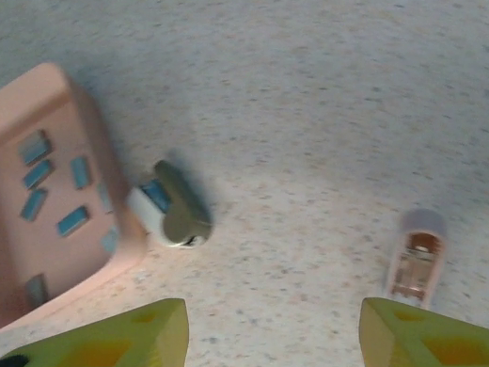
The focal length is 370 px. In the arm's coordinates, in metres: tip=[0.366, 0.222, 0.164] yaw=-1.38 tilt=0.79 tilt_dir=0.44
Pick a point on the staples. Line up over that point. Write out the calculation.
Staples: at (70, 221)
Where the gripper would land: (330, 302)
Error right in the picture ≈ -0.201 m
Error up in the picture ≈ 0.061 m
Picture right, in the arm's axes = (cos(yaw), sin(yaw)) = (cos(-1.38), sin(-1.38)) = (0.190, -0.982)
Picture up, in the arm's axes = (-sin(yaw), cos(yaw)) = (0.982, 0.190)
Move = error right × picture right + error up × picture up = -0.201 × (0.190, -0.982) + 0.061 × (0.982, 0.190) = (0.022, 0.209) m
New position = tip + move = (0.366, 0.222) + (0.022, 0.209) = (0.388, 0.431) m
Length of the move = √(0.022² + 0.209²) = 0.210 m
Lined up already (within 0.02 m)? 0.210 ≥ 0.02, so no
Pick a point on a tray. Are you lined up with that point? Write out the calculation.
Tray: at (59, 77)
Where the gripper would land: (330, 302)
Error right in the picture ≈ -0.210 m
Error up in the picture ≈ 0.179 m
Picture right, in the arm's axes = (cos(yaw), sin(yaw)) = (cos(-1.38), sin(-1.38)) = (0.190, -0.982)
Picture up, in the arm's axes = (-sin(yaw), cos(yaw)) = (0.982, 0.190)
Move = error right × picture right + error up × picture up = -0.210 × (0.190, -0.982) + 0.179 × (0.982, 0.190) = (0.136, 0.240) m
New position = tip + move = (0.366, 0.222) + (0.136, 0.240) = (0.502, 0.462) m
Length of the move = √(0.136² + 0.240²) = 0.276 m
Lined up (within 0.02 m)? 0.276 ≥ 0.02, so no
